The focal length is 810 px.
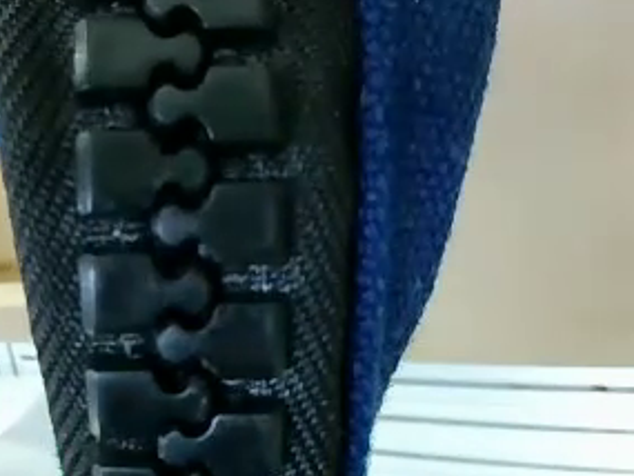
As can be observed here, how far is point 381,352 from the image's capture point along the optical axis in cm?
6.8

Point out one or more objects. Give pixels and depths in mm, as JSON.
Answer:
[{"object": "chunky black zip", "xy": [183, 408], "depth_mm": 61}]

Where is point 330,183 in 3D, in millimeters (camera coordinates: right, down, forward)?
(1, -4, 62)

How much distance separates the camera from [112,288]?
5.9 cm

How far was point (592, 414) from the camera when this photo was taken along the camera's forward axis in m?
0.506

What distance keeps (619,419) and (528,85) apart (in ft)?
0.870

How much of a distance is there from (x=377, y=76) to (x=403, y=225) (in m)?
0.014

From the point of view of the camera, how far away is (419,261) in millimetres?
72

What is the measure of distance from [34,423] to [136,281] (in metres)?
0.689

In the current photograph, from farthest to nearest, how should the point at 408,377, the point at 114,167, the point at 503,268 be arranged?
the point at 408,377, the point at 503,268, the point at 114,167

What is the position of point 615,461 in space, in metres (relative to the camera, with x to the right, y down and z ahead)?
(0.203, 0.145, 0.505)

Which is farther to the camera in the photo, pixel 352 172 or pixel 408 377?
pixel 408 377

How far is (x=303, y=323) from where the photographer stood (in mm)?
62

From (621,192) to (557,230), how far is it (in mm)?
34

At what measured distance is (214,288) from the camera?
6.0 centimetres

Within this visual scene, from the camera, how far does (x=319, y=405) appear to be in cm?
6.5

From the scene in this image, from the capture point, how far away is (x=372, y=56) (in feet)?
0.203

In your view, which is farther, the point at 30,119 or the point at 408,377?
the point at 408,377
